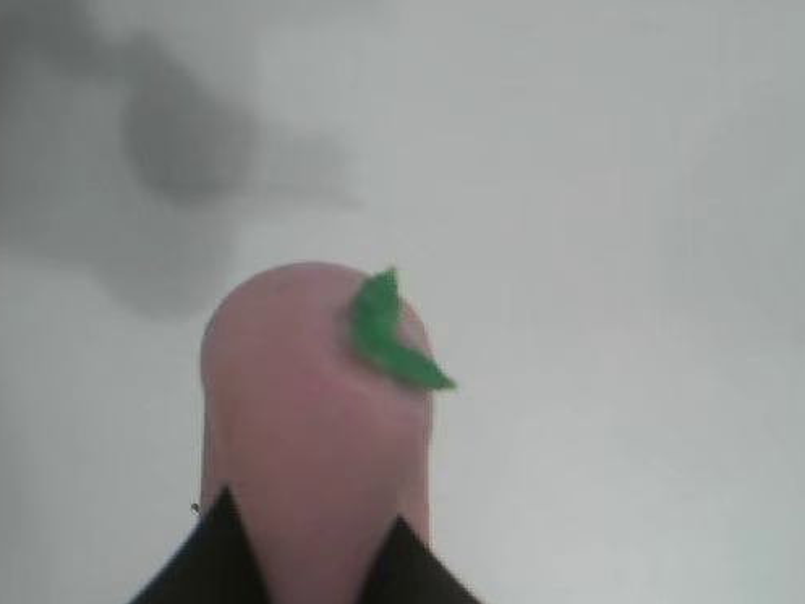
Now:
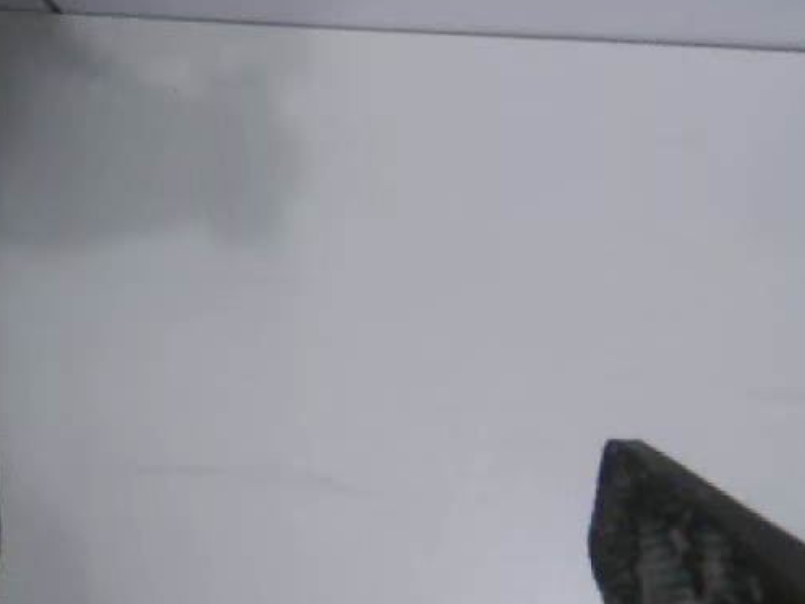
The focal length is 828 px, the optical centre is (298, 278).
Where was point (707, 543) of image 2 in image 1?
on the gripper
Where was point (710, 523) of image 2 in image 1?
on the gripper
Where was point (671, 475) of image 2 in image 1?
on the gripper
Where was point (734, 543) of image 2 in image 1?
on the gripper
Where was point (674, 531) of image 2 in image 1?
on the gripper
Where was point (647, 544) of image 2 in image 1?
on the gripper
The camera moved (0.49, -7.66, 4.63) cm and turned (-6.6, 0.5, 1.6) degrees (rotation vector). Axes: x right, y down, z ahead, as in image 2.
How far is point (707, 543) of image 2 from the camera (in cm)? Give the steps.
Same point in image 1: it moves with the camera, so can't triangulate
Estimated depth ≈ 9.4 cm
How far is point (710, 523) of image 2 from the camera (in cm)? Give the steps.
Same point in image 1: it moves with the camera, so can't triangulate
Estimated depth ≈ 9.4 cm
